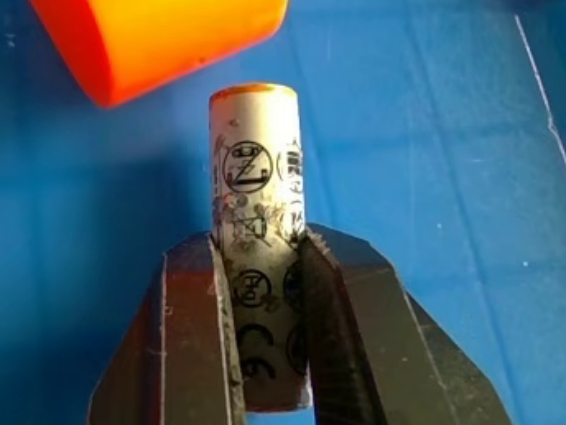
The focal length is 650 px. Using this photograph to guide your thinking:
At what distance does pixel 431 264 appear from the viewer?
132 mm

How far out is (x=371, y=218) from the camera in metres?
0.131

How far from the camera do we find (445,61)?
14.8 centimetres

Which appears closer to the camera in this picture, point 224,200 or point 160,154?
point 224,200

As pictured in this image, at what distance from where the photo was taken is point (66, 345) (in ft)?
0.348

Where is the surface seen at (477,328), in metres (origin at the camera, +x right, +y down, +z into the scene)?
(0.037, 0.022, 0.132)

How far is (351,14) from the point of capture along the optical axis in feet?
0.473

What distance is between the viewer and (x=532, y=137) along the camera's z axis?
0.149m

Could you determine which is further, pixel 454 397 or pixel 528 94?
pixel 528 94

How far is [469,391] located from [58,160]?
0.262ft

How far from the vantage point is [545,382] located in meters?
0.133

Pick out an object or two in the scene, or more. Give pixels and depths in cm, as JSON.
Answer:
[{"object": "battery", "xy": [255, 210], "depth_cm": 9.4}]

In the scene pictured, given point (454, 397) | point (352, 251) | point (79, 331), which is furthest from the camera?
point (79, 331)

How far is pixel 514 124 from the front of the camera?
149 mm

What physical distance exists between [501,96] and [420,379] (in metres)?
0.099

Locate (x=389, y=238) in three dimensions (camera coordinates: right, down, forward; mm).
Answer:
(20, 5, 131)

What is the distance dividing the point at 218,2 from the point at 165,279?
1.78 inches

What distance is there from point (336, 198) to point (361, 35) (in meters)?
0.038
